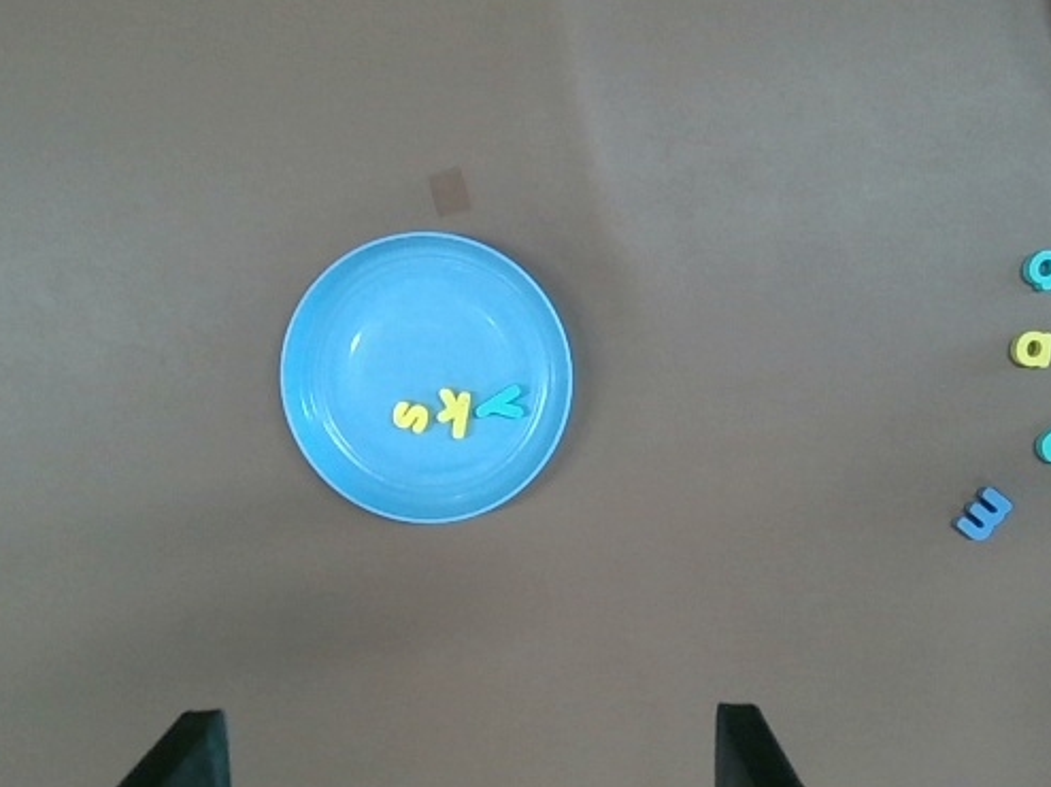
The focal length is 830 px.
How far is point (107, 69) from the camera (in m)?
0.564
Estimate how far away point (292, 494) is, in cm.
59.6
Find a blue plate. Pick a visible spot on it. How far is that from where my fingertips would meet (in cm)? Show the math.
Where the fingertips would meet: at (476, 722), depth ≈ 16.4 cm
Blue plate: at (420, 315), depth ≈ 57.5 cm
Forward = object depth − fingertip depth = 57.5 − 16.4 = 41.1 cm
Right of the fingertips ≈ -6.5 cm
Down from the fingertips ≈ -12.9 cm
Distance = √(forward² + right² + down²) = √(41.1² + (-6.5)² + (-12.9)²) = 43.6 cm
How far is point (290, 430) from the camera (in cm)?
59.1
